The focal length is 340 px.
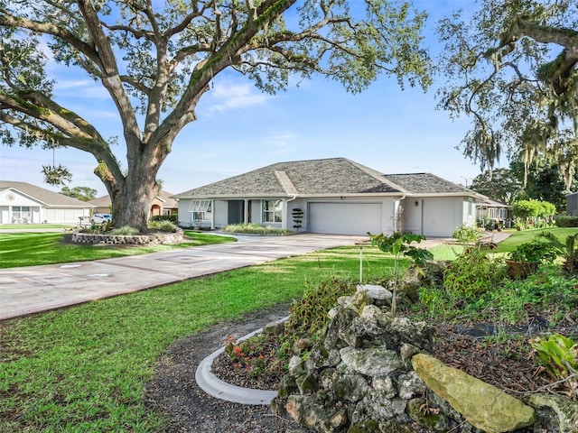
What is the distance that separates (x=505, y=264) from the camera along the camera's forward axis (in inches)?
190

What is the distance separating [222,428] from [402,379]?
1447 millimetres

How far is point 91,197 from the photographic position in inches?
2901

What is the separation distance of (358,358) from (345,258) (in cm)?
911

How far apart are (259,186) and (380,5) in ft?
47.4

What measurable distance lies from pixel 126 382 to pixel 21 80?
57.0 ft

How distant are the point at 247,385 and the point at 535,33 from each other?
9.04m

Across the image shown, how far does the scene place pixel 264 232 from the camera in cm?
2109

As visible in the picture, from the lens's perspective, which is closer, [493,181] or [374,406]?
[374,406]

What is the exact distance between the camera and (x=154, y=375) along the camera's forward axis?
11.7 feet

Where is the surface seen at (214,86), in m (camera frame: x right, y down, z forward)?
(-3.01, -5.27, 13.65)

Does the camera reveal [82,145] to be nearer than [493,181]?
Yes

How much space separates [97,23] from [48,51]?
4.18 metres

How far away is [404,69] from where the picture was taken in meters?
13.3

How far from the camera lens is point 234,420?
9.00 feet

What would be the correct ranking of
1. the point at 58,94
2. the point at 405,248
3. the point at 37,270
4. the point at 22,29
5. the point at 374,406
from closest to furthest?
the point at 374,406, the point at 405,248, the point at 37,270, the point at 22,29, the point at 58,94

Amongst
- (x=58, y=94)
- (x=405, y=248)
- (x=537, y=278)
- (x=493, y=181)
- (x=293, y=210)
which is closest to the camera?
(x=405, y=248)

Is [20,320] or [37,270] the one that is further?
[37,270]

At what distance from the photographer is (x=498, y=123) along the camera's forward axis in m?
11.3

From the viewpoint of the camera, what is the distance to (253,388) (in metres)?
3.13

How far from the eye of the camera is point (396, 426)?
2188 mm

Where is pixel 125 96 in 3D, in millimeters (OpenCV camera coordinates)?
(-7120, -5198, 14680)

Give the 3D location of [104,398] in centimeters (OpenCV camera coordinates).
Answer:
(-169, 167, 310)
